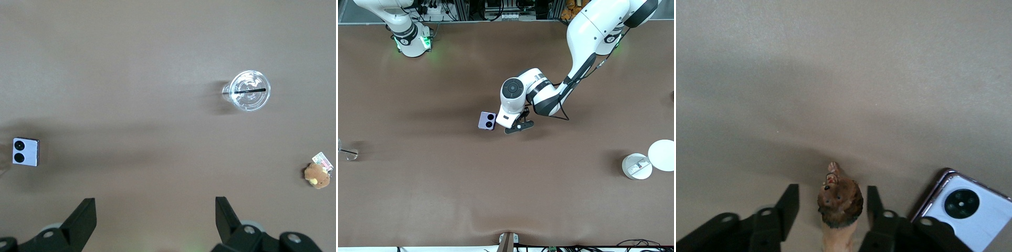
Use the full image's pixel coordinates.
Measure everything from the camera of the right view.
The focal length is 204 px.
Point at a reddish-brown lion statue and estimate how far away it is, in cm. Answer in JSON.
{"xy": [840, 202], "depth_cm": 13.2}
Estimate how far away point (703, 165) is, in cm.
20.4
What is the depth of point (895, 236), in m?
0.10
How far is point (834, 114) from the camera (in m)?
0.18
